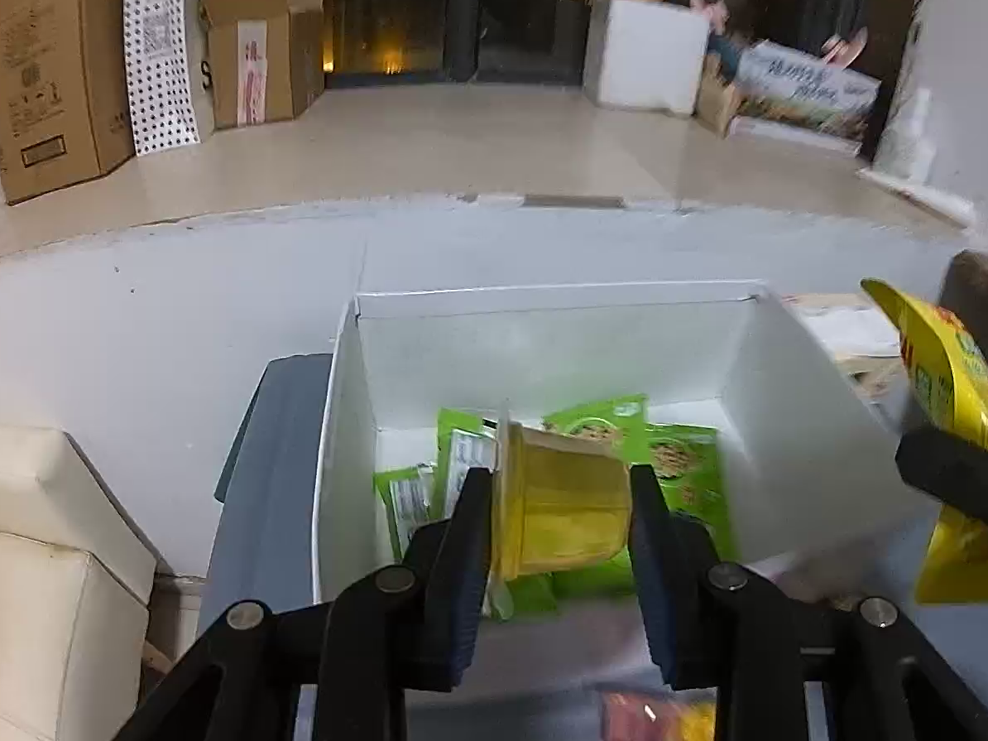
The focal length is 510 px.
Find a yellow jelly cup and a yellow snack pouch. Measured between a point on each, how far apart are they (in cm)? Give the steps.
Yellow jelly cup: pixel (558, 502), depth ≈ 11.2 cm
Yellow snack pouch: pixel (960, 430), depth ≈ 10.7 cm
Gap across the image ≈ 11.1 cm
Depth gap = 11.2 − 10.7 = 0.5 cm
Total distance = √(gap across the image² + depth gap²) = √(11.1² + 0.5²) = 11.1 cm
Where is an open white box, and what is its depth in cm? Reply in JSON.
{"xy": [809, 439], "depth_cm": 30.5}
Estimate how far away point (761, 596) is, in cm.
7.3
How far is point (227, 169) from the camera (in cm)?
43.2
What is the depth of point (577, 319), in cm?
33.2
